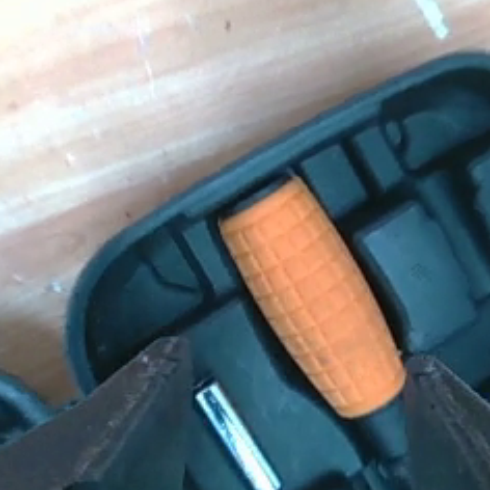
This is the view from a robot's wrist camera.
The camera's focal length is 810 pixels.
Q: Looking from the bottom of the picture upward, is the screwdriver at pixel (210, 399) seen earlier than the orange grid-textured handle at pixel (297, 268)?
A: Yes.
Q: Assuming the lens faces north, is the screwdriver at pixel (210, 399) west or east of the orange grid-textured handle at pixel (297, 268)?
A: West.
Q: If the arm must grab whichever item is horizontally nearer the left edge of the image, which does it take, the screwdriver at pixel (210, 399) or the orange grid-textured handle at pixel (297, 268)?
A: The screwdriver.
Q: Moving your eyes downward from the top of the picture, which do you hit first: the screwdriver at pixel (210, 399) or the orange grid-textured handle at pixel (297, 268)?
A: The orange grid-textured handle.
